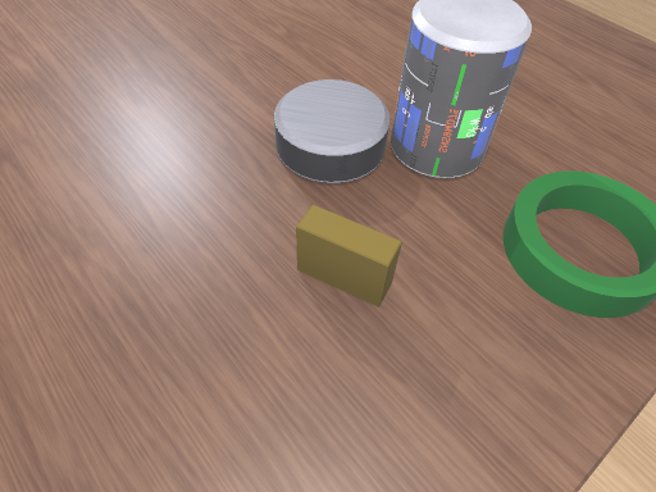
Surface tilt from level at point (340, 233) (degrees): 0
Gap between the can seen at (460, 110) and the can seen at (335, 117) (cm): 0.5
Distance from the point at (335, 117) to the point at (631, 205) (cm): 21.0
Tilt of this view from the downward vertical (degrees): 37
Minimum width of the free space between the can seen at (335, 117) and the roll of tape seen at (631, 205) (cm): 10.0
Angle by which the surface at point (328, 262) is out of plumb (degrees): 0
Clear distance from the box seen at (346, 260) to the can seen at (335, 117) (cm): 5.8
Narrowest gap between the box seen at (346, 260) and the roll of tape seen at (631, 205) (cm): 8.2
